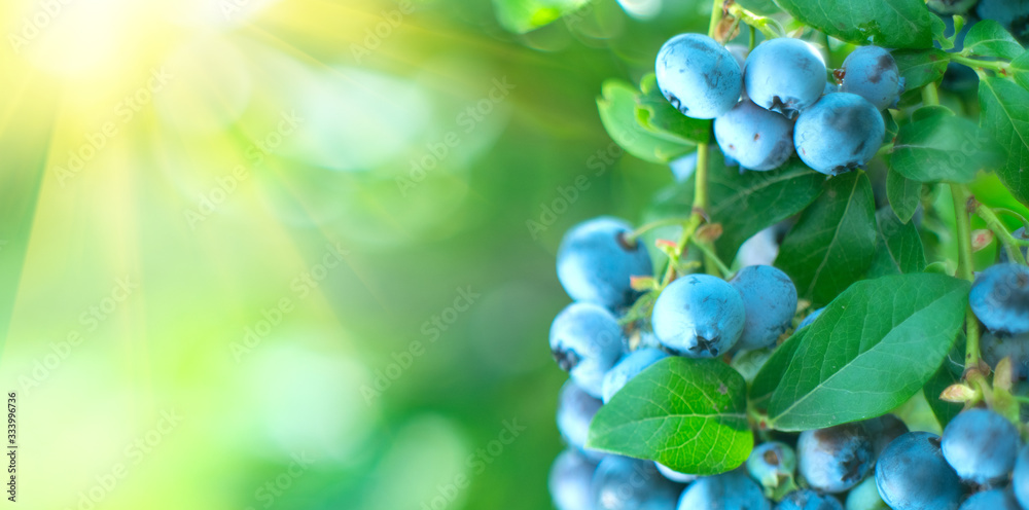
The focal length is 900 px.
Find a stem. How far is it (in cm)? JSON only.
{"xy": [965, 272], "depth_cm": 14.0}
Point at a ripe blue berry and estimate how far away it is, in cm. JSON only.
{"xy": [839, 133], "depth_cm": 14.1}
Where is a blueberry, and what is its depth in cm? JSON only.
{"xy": [699, 316], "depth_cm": 14.4}
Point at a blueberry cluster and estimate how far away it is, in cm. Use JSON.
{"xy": [781, 100], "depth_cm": 14.4}
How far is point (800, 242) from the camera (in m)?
0.164
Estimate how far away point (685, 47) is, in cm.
14.8
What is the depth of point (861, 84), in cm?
14.4
